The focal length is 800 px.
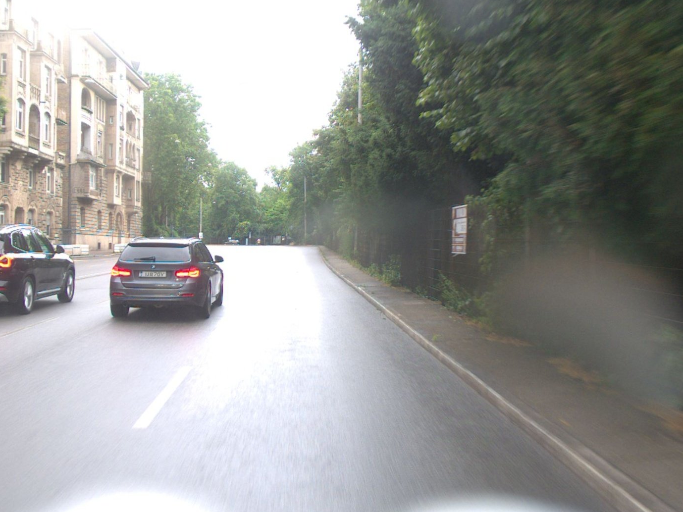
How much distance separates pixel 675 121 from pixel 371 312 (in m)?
11.9

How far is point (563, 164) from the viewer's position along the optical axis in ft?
20.3

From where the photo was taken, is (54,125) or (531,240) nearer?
(531,240)

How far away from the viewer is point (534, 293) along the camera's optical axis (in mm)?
10266

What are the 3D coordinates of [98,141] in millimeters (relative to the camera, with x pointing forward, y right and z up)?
(75034, -23069, 10322)

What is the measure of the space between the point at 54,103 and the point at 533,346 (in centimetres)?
5597

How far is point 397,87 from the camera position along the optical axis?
16.0 m

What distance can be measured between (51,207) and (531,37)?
59305 mm

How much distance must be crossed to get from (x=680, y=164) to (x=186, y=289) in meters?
9.90

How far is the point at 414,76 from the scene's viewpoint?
16.7 metres

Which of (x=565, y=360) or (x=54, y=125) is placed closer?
(x=565, y=360)

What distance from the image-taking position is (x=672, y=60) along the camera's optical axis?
4278 mm

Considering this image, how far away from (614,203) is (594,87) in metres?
1.76

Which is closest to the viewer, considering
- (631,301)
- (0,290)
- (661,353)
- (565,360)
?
(661,353)

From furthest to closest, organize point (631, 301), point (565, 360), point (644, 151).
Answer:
point (565, 360)
point (631, 301)
point (644, 151)

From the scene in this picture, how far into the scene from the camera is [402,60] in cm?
1662

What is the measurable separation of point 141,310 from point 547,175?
28.6ft

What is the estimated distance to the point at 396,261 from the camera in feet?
75.7

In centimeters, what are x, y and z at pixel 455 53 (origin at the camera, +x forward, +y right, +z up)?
(1053, 151, 254)

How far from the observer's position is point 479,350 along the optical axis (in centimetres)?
991

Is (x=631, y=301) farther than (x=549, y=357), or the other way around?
(x=549, y=357)

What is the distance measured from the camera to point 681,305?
6.77 meters

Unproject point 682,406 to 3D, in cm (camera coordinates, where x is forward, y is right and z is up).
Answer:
(646, 270, -114)
